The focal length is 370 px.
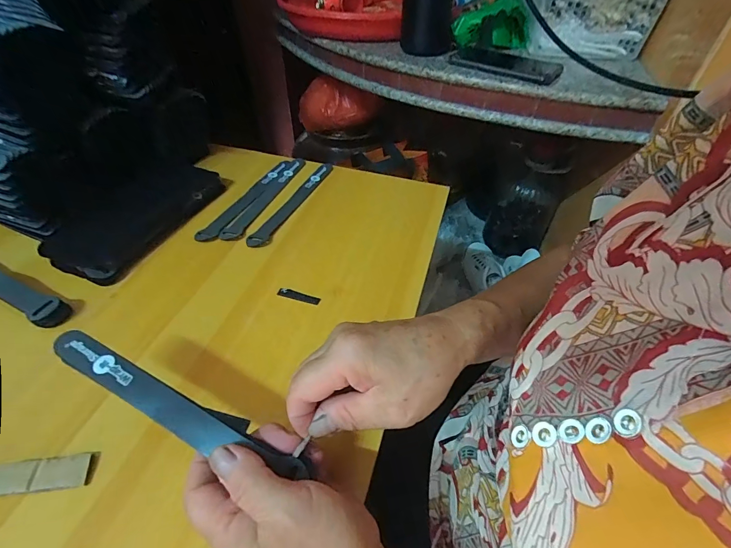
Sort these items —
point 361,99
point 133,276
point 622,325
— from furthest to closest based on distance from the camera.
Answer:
1. point 361,99
2. point 133,276
3. point 622,325

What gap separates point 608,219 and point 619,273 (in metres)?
0.046

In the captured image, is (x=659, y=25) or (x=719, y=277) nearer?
(x=719, y=277)

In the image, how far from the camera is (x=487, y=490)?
251 millimetres

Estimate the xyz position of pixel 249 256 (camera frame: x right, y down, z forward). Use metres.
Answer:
(-0.127, -0.019, 0.410)

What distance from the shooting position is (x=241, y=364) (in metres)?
0.323

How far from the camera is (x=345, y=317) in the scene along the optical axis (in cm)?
36.9

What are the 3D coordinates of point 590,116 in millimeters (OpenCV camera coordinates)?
(335, -234, 559)

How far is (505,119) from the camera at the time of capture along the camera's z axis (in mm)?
609

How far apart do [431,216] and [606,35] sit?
0.476 meters

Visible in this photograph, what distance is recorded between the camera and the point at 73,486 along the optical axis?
255mm

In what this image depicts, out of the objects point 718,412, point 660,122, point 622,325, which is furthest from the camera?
point 660,122

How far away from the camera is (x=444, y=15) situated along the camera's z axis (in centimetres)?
75.6

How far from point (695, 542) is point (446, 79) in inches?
25.03

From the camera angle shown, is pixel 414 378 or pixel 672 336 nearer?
pixel 672 336

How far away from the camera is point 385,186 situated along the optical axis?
53.5 centimetres

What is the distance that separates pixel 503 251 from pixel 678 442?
3.252 ft

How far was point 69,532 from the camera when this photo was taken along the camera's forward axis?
239mm

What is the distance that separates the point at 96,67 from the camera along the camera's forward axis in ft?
1.344

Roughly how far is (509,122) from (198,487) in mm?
635

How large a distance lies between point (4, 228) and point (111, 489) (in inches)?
13.56

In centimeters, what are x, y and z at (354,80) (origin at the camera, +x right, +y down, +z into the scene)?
(-2.1, -36.8, 71.3)
